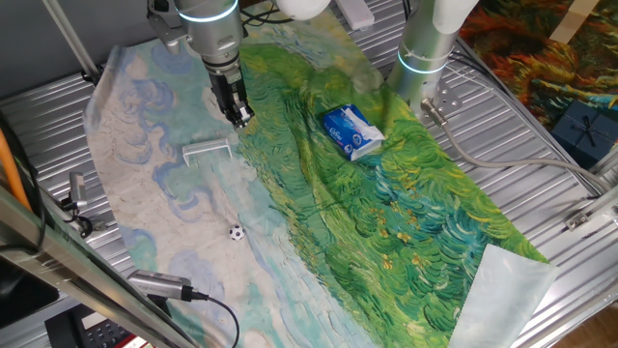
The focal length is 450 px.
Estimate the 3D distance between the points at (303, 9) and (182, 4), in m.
0.193
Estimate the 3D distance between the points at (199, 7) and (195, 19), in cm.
3.5
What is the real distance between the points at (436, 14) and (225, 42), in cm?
45.7
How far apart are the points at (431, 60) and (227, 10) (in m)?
0.541
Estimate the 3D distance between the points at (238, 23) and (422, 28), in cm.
44.6
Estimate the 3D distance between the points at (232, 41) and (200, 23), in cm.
6.0
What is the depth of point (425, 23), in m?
0.969
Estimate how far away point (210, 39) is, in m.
0.729
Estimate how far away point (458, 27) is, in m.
0.980
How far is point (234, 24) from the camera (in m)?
0.734
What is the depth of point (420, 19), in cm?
97.6
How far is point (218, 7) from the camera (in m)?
0.688
